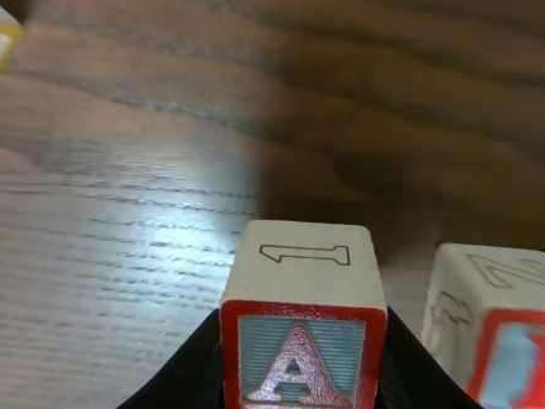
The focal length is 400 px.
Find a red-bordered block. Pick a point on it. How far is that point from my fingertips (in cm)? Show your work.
Where the fingertips would meet: pixel (292, 329), depth ≈ 9.5 cm
Red-bordered block: pixel (289, 329), depth ≈ 7.1 cm
Ahead = object depth - fingertip depth = 7.1 - 9.5 = -2.4 cm
Right of the fingertips ≈ 0.0 cm
Down from the fingertips ≈ -0.9 cm
Straight-line distance = √(ahead² + right² + down²) = √((-2.4)² + 0.0² + (-0.9)²) = 2.6 cm
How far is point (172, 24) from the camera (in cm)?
9.3
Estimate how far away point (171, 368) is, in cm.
6.4
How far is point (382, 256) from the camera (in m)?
0.108
